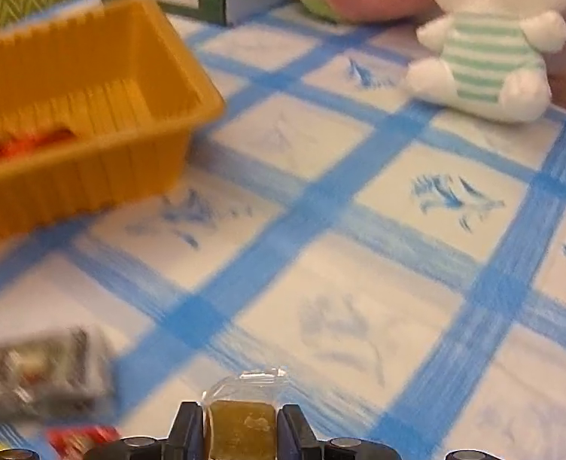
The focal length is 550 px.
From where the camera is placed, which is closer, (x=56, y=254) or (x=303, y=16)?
(x=56, y=254)

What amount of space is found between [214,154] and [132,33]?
146 millimetres

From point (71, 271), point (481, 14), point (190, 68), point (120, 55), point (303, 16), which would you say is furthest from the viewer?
point (303, 16)

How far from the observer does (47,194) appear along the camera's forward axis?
30.5 cm

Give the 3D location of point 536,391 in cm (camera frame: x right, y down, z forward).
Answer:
(12.2, 7.3, 24.1)

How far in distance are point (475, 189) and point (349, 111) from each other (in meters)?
0.120

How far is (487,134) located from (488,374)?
0.701 ft

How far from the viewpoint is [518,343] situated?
0.261 m

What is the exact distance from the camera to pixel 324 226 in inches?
12.78

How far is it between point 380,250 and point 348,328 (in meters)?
0.058

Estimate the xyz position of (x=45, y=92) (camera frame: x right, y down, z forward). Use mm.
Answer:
(-195, -119, 432)

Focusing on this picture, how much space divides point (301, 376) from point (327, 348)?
0.020 m

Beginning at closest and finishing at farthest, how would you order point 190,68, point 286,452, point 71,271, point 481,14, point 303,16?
1. point 286,452
2. point 71,271
3. point 190,68
4. point 481,14
5. point 303,16

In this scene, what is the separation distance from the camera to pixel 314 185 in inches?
13.91

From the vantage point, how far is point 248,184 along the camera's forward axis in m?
0.355

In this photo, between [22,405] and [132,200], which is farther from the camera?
[132,200]

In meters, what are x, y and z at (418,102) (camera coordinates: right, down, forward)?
(0.107, -0.101, 0.431)

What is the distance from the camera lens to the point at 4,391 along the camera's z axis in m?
0.218

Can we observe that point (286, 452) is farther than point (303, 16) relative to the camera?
No

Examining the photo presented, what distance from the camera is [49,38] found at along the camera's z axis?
1.357ft

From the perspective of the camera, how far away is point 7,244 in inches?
12.56

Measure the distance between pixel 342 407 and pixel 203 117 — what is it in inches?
6.43

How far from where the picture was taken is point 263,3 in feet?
1.893
